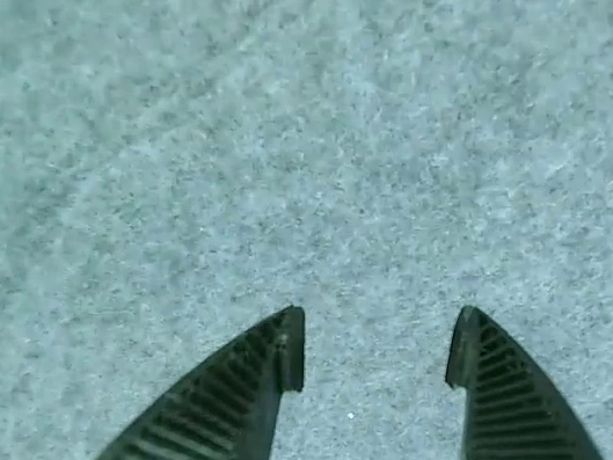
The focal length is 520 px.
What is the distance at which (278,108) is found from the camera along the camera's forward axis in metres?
0.161

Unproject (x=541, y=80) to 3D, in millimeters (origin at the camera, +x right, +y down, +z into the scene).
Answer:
(69, -44, 150)

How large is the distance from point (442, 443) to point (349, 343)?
0.055 metres

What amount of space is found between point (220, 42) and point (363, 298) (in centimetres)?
9.3

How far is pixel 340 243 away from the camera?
172mm

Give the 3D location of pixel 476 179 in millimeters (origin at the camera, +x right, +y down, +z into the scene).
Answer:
(54, -16, 161)

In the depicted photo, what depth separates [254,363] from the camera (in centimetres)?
10.4

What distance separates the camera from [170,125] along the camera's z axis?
16.5cm

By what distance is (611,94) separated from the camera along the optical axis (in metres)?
0.149

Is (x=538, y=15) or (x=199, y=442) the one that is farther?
(x=538, y=15)

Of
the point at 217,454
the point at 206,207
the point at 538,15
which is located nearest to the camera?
the point at 217,454

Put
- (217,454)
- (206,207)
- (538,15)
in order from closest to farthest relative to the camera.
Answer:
(217,454)
(538,15)
(206,207)

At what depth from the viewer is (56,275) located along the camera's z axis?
18.3cm

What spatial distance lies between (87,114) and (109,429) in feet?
0.378

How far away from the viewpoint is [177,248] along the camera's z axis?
0.177 metres

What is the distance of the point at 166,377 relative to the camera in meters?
0.193

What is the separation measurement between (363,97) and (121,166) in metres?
0.079

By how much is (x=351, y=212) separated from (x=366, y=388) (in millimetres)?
67

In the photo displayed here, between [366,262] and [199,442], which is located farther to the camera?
[366,262]

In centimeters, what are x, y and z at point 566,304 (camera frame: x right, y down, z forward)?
(8.8, 2.5, 17.3)

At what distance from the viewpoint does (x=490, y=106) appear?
15.4 cm

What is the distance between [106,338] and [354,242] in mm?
94

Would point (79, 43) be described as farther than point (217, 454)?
Yes
